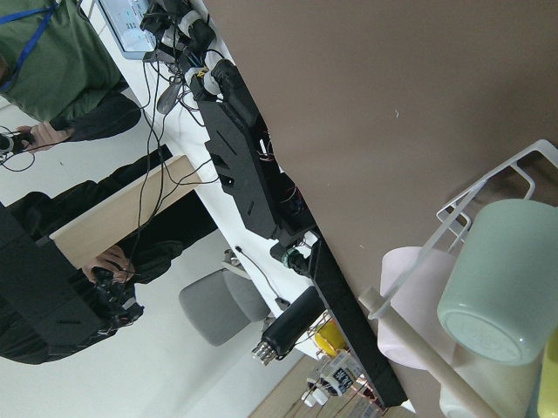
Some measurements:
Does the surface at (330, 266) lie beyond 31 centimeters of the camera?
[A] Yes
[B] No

A

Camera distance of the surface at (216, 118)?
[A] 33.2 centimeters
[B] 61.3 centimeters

B

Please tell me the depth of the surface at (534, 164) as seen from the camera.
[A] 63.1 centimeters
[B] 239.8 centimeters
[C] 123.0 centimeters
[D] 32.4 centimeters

D

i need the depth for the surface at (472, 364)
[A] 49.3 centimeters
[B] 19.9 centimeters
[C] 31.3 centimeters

C

